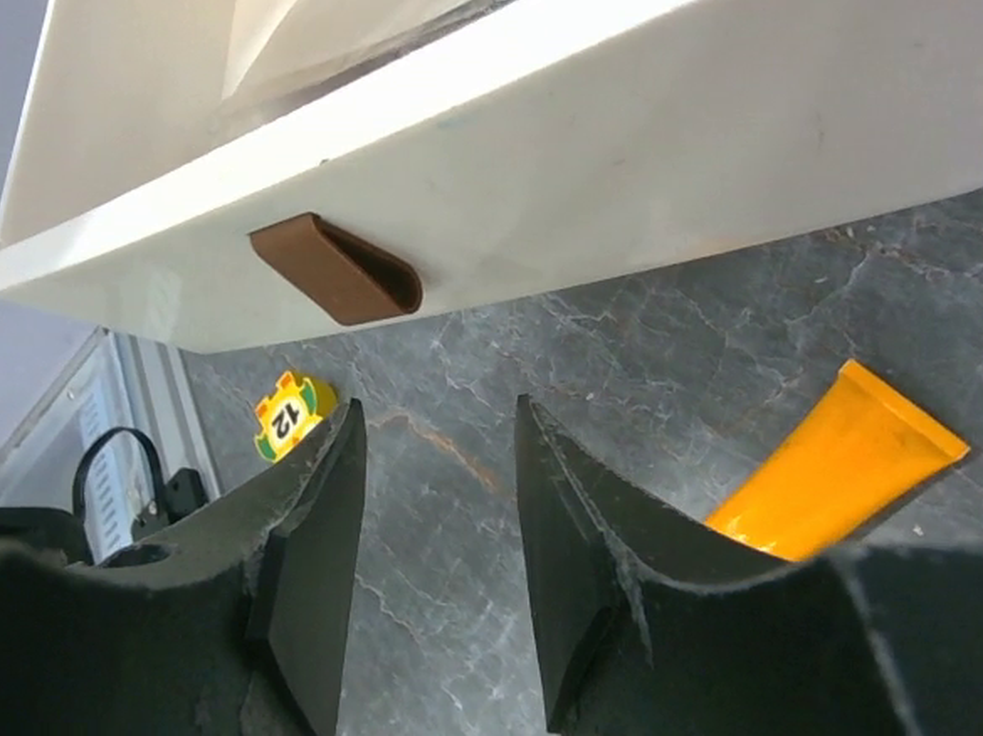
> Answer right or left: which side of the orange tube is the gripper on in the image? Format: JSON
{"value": "left"}
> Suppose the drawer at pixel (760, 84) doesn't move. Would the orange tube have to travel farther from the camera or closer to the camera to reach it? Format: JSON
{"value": "closer"}
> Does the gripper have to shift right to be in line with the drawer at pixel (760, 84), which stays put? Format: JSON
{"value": true}
